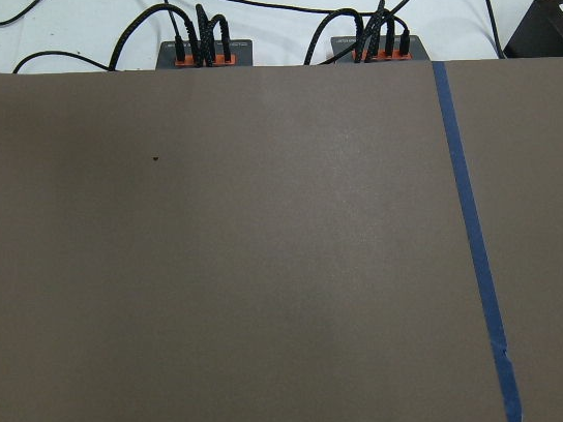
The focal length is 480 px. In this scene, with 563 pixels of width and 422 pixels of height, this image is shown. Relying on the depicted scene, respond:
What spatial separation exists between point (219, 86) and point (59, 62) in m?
0.241

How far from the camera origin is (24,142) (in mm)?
343

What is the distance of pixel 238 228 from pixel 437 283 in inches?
5.29

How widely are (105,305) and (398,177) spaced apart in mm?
214

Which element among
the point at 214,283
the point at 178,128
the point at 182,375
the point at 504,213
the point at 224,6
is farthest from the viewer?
the point at 224,6

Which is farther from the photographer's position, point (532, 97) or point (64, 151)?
point (532, 97)

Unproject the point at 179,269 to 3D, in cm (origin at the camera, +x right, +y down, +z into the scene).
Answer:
(-6.5, 3.8, 30.6)

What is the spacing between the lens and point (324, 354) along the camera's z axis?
28.6 cm

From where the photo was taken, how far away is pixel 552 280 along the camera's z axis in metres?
0.309

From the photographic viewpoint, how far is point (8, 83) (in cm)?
36.4

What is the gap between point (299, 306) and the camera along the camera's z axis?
0.976 feet

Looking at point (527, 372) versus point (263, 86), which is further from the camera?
point (263, 86)

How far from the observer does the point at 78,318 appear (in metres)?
0.292

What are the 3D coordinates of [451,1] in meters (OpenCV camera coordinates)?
(0.196, -0.241, 0.555)

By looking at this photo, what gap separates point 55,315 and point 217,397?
0.112m

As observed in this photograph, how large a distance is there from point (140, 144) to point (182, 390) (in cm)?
17.3

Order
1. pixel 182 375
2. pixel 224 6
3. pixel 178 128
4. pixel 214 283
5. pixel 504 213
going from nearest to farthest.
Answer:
pixel 182 375 < pixel 214 283 < pixel 504 213 < pixel 178 128 < pixel 224 6

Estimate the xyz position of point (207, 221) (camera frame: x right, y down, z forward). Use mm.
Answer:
(-50, 7, 321)

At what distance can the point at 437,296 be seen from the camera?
303 millimetres

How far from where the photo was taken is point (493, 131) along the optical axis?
1.170ft

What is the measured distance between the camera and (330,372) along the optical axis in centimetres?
28.1

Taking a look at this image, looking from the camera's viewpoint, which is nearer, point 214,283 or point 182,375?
point 182,375

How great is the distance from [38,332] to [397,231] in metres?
0.235
